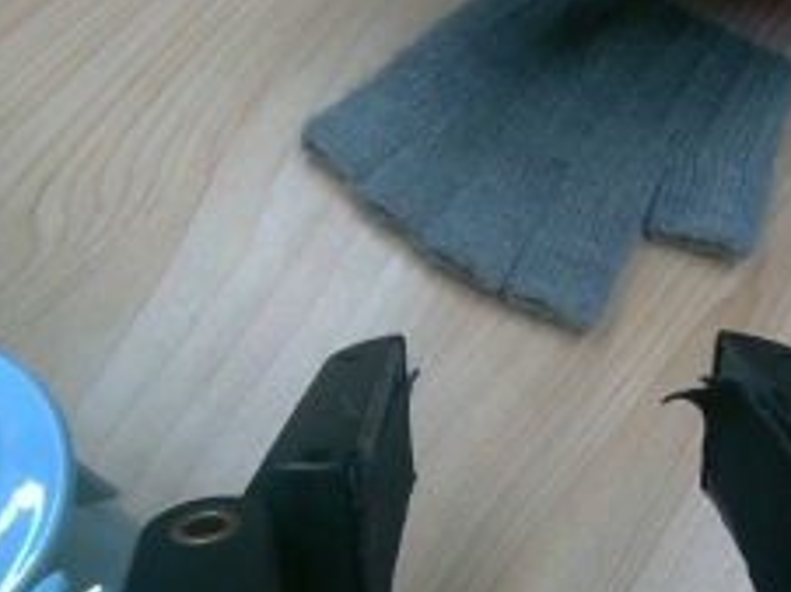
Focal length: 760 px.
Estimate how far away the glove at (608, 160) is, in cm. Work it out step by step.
Real size ≈ 10.9 cm
Edges: (394, 62), (759, 230)
Apparent size = sqrt((759 - 394)^2 + (230 - 62)^2) = 402 px
Depth = focal length * real size / apparent size = 760 * 10.9 / 402 = 20.6 cm
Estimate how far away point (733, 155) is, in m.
0.208
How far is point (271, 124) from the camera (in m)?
0.207
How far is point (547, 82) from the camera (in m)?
0.211
